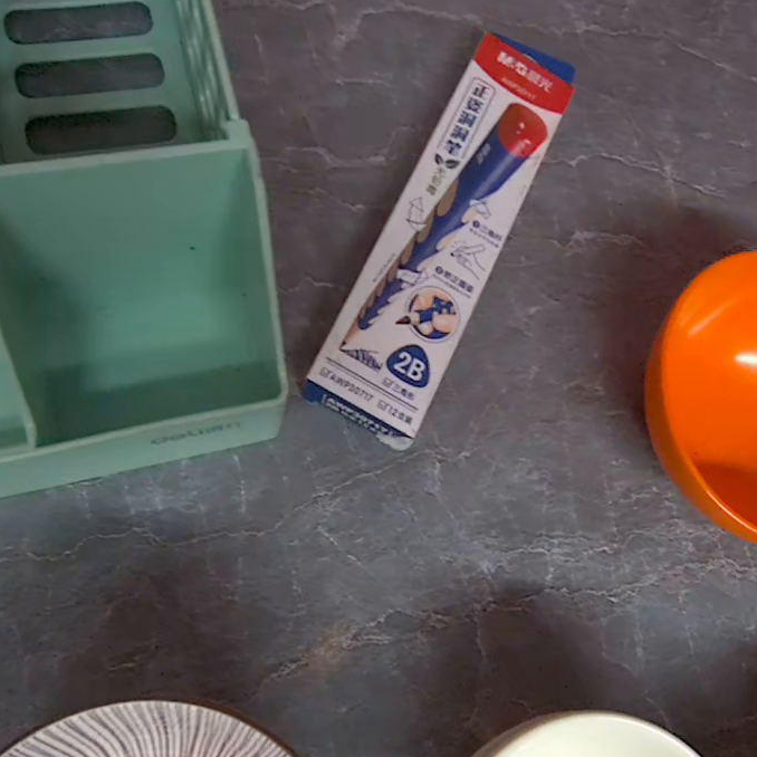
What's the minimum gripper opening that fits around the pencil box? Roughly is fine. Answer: Somewhere near 5 cm.
